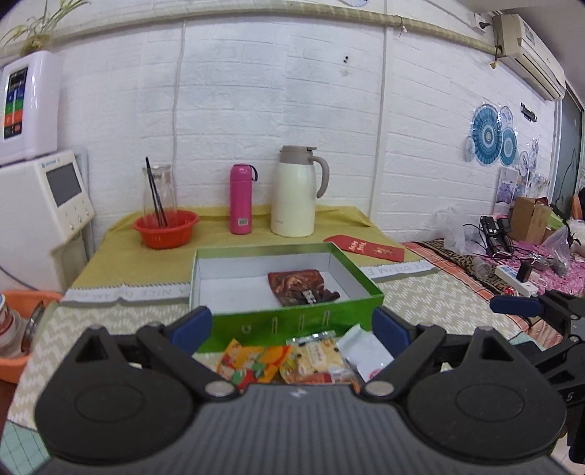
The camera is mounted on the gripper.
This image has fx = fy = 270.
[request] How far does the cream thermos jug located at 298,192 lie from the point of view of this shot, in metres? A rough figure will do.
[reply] Approximately 0.74 metres.
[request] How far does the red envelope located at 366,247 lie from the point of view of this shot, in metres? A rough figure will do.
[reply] Approximately 0.73 metres.
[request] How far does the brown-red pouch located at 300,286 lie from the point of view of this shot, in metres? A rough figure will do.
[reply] Approximately 0.50 metres.
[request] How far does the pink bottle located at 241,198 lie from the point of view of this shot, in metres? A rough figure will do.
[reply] Approximately 0.74 metres.
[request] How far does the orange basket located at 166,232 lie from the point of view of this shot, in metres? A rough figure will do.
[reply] Approximately 0.59 metres.
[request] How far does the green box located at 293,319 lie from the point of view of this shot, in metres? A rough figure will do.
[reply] Approximately 0.35 metres.
